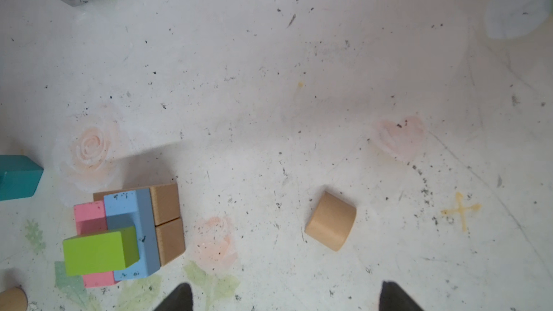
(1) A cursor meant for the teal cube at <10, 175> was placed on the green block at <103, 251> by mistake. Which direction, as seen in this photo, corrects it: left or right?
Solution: left
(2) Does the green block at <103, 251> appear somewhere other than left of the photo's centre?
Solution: no
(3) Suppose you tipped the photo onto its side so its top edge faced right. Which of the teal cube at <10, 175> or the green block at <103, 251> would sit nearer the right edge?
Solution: the teal cube
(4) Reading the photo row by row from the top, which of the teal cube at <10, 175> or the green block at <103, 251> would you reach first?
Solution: the teal cube
